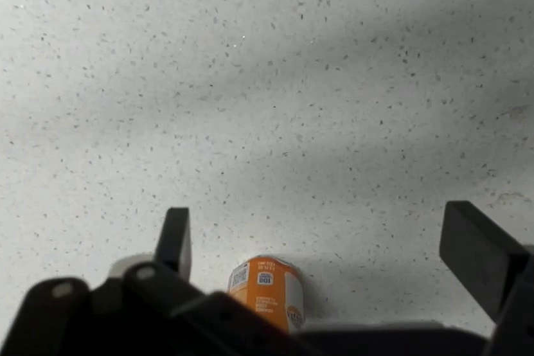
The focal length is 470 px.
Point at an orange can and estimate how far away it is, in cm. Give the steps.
Position in the image: (265, 281)
Edge pixels: (239, 266), (303, 309)
Size in pixels = √((303 − 239)² + (309 − 266)²) = 77 px
Actual size ≈ 5.5 cm
Distance from the camera = focal length × actual size / size in pixels = 470 × 5.5 / 77 = 33.6 cm
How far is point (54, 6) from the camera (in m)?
0.290
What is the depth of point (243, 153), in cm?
31.9
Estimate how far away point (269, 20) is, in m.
0.281
